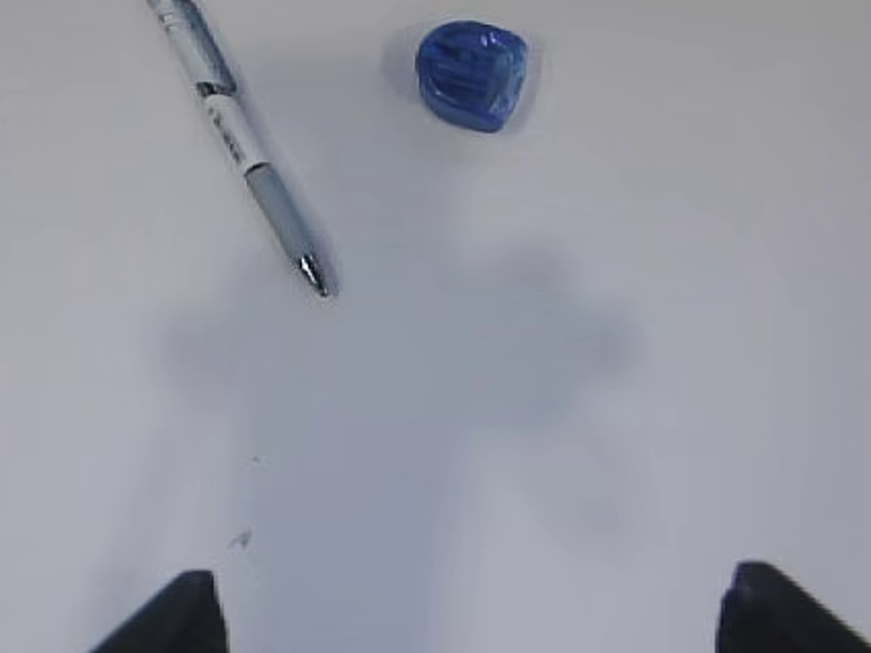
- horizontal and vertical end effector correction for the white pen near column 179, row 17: left 0.10 m / up 0.04 m
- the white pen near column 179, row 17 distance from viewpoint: 0.39 m
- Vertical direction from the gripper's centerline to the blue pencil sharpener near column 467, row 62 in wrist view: up
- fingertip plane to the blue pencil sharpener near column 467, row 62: 0.30 m
